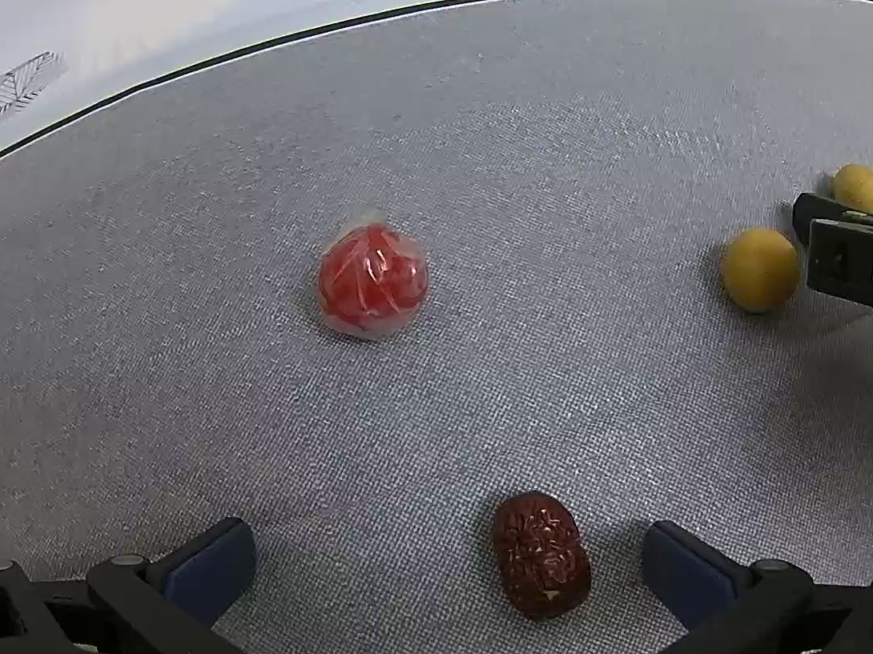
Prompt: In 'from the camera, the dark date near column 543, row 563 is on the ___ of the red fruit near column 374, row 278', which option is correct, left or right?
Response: Right.

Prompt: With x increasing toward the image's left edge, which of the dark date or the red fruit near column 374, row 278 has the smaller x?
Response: The dark date.

